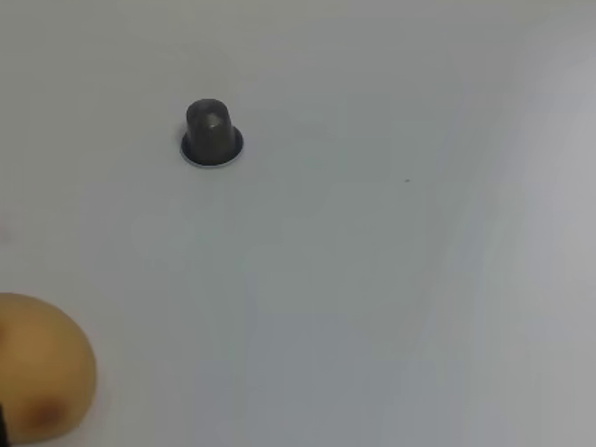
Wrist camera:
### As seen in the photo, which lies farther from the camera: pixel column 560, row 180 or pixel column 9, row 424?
Pixel column 560, row 180.

